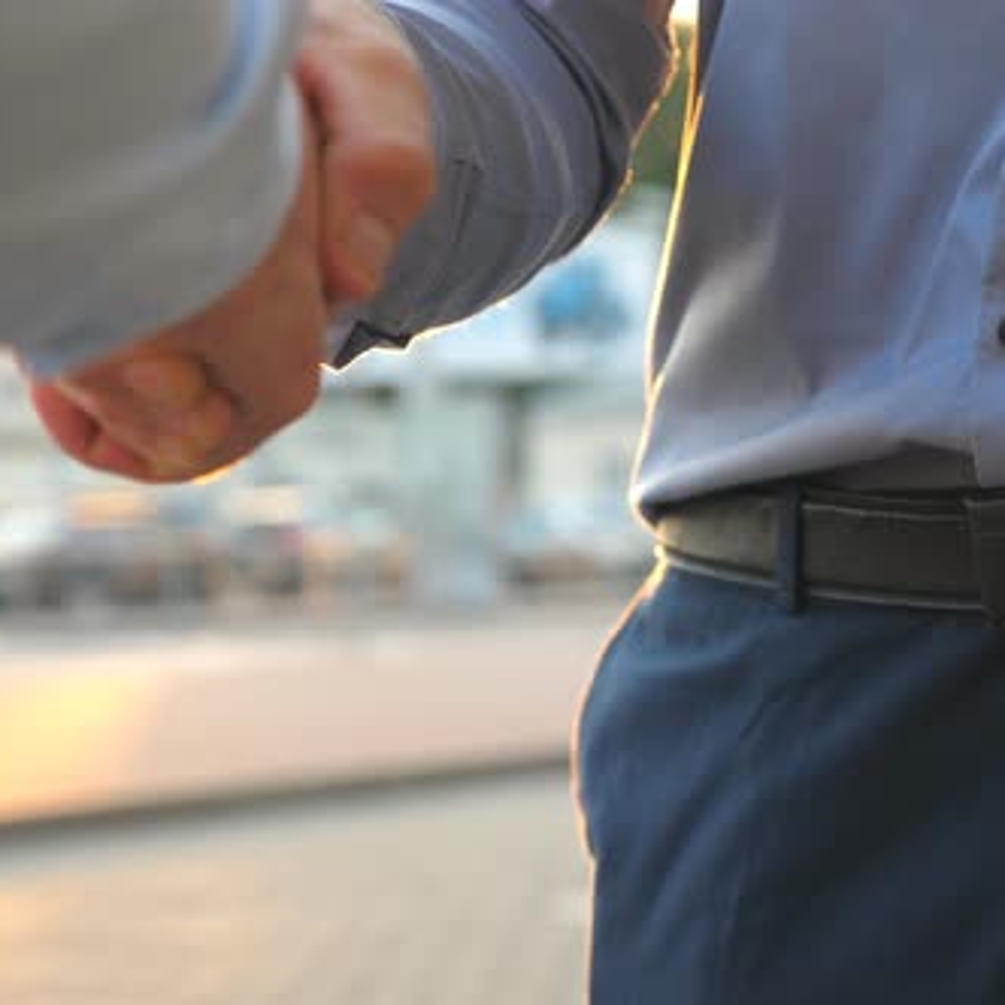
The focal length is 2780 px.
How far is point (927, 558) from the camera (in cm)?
85.9
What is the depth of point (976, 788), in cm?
83.9
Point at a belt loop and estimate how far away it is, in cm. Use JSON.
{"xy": [791, 552], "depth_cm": 88.4}
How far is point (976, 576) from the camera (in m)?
0.846
